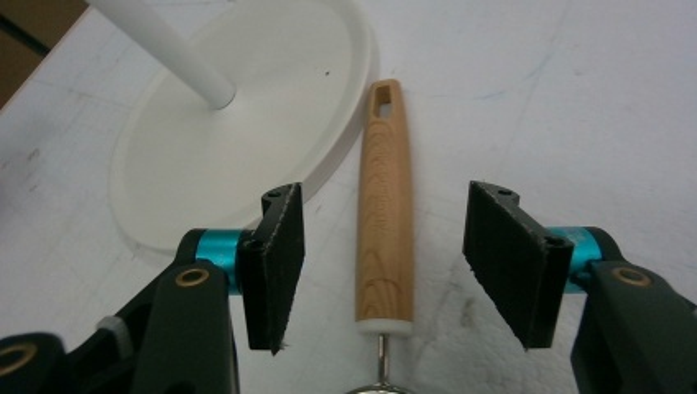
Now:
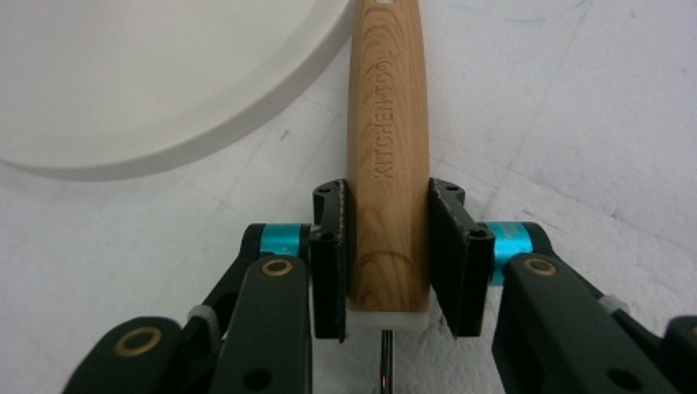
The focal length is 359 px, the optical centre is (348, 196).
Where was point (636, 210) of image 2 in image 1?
hidden
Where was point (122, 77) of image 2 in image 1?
[217, 187]
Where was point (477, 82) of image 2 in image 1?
[453, 149]
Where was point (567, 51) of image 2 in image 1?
[525, 112]
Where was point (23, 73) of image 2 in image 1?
[166, 193]
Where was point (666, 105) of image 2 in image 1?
[615, 140]
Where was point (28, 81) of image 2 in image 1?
[169, 197]
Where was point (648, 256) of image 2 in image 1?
hidden
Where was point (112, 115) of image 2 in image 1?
[211, 211]
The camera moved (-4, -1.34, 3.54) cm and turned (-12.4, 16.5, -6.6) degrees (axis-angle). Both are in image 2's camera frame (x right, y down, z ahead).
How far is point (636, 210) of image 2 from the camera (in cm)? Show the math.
In image 1: hidden, so can't triangulate
Estimated depth ≈ 10.7 cm
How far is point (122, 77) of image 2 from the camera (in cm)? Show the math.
In image 1: (217, 187)
Lens distortion: small
Without the rotation = (217, 187) rotated by (12.4, -16.5, 6.6) degrees = (81, 73)
Disparity in x = 81 - 122 = -41 px
Pixels from centre = 81 - 348 = -267 px
Depth = (focal length · move right - pixels from centre · move ahead) / disparity = (359 · (-4) - (-267) · 3.54) / (-41) = (-1436 - (-945.18)) / (-41) = -490.82 / (-41) = 12.0 cm
